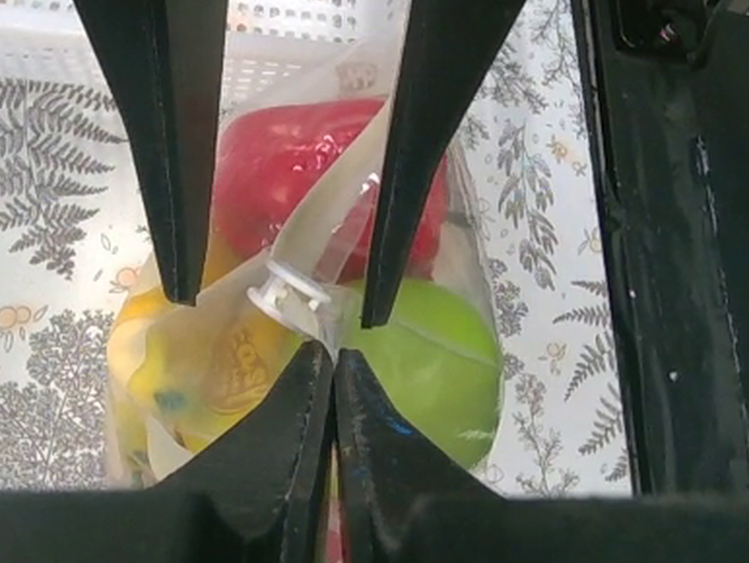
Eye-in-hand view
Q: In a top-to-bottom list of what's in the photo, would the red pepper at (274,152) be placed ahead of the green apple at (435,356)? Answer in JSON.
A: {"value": "yes"}
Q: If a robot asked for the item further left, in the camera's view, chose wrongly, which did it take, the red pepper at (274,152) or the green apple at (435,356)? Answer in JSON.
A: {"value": "the green apple"}
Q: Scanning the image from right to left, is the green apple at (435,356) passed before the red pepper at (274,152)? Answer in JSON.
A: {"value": "yes"}
